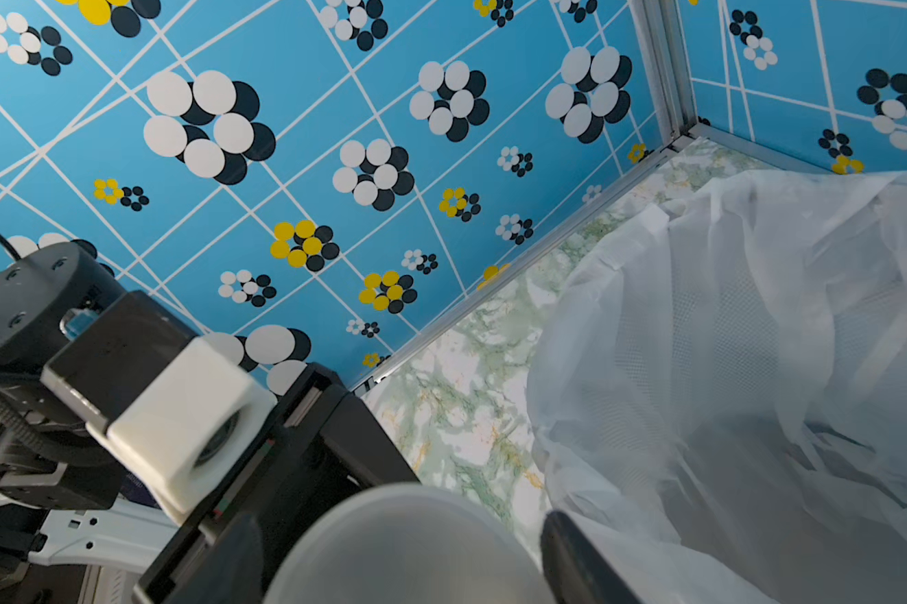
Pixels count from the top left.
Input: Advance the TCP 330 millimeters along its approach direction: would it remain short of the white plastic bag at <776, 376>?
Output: Nope.
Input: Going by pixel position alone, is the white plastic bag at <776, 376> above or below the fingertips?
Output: Above.
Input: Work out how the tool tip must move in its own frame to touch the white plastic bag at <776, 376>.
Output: 303 millimeters to the right; 139 millimeters down; 232 millimeters forward.
